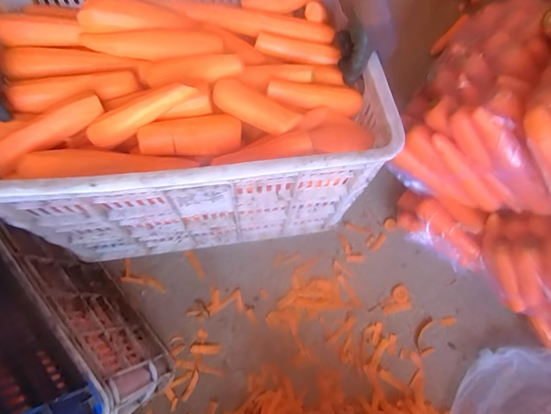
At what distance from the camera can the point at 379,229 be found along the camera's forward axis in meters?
0.77

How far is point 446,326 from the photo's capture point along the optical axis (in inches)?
27.70

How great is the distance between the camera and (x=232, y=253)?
2.478ft

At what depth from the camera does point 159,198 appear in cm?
42.7

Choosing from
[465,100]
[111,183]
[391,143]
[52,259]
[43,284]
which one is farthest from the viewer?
[52,259]

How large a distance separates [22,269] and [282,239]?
18.91 inches

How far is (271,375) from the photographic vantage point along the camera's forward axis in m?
0.69

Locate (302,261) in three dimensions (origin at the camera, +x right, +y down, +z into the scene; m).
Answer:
(0.066, 0.132, 0.761)

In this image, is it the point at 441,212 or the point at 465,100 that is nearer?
the point at 465,100

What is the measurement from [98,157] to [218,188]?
0.470 feet

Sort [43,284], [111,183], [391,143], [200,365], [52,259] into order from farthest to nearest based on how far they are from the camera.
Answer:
[200,365] > [52,259] > [43,284] > [391,143] > [111,183]

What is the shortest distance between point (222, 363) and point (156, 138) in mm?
523

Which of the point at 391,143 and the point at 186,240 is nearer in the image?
the point at 391,143

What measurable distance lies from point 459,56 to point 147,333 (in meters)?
0.81

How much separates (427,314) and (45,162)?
2.486ft

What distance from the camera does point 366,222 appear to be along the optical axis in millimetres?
777

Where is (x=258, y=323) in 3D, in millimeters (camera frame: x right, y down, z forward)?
(-37, 266, 723)

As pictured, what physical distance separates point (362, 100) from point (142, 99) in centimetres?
29.5

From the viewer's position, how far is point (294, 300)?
2.406ft

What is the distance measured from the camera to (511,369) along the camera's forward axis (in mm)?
648

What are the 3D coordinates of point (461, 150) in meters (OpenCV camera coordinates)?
(0.283, -0.085, 0.471)

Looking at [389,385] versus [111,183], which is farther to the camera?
[389,385]

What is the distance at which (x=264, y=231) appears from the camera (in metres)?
0.62
